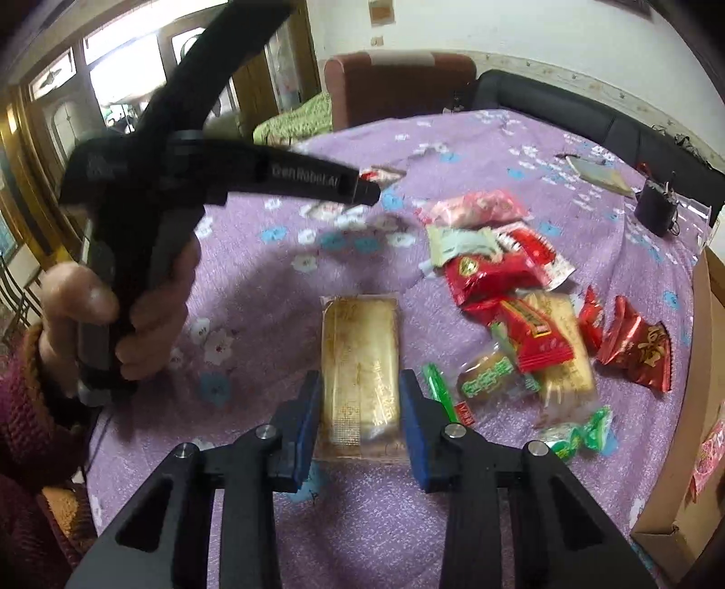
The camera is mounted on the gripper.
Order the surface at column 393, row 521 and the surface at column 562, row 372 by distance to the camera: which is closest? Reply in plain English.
When the surface at column 393, row 521 and the surface at column 562, row 372 are compared by distance to the camera, the closer is the surface at column 393, row 521.
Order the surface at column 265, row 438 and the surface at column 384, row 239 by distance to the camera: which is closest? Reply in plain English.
When the surface at column 265, row 438 and the surface at column 384, row 239 are compared by distance to the camera, the closer is the surface at column 265, row 438.
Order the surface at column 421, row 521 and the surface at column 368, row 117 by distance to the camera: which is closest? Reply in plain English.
When the surface at column 421, row 521 and the surface at column 368, row 117 are compared by distance to the camera, the closer is the surface at column 421, row 521.
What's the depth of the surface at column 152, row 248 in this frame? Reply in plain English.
From the lens, the surface at column 152, row 248 is about 3.6 inches away.
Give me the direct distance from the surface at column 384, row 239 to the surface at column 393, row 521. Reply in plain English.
Between the surface at column 384, row 239 and the surface at column 393, row 521, the distance is 7.1 inches.
